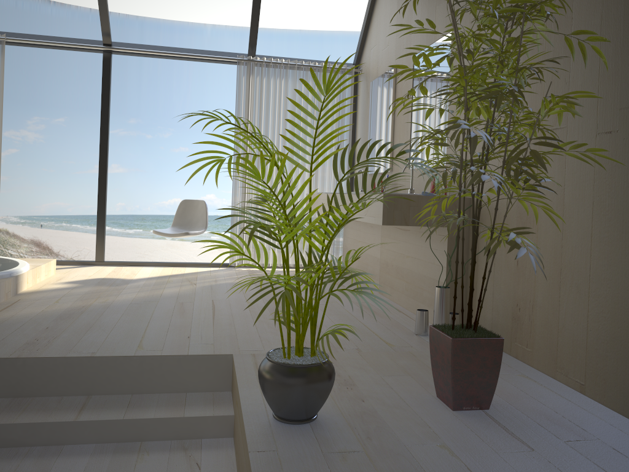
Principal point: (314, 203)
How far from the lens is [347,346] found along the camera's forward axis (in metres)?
2.72

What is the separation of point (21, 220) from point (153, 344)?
42.7ft

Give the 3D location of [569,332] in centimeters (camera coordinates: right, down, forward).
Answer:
(106, 54, 227)

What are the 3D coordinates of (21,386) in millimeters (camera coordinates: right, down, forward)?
(-1256, 787, 2333)

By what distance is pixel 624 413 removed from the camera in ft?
6.41

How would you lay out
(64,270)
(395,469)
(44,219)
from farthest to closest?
(44,219)
(64,270)
(395,469)

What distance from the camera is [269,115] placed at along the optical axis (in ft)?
17.7

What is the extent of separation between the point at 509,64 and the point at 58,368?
7.18ft

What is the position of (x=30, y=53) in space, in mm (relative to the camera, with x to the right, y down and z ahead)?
(-7211, -3810, 13801)

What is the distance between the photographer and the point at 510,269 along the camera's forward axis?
271 centimetres

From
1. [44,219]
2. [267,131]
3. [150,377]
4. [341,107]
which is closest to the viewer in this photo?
[341,107]

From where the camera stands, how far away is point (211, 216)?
15.5 m

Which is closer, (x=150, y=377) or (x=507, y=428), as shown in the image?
(x=507, y=428)

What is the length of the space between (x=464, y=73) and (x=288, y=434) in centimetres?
131

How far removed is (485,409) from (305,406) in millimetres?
694

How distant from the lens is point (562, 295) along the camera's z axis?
91.0 inches

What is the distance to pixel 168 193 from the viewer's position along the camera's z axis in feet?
50.1

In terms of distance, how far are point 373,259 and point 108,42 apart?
10.6 ft

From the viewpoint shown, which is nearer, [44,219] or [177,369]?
[177,369]

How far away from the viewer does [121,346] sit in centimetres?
256

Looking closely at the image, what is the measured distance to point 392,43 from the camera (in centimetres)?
464

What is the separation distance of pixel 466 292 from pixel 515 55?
5.62 feet

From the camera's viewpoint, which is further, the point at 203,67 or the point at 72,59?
the point at 203,67
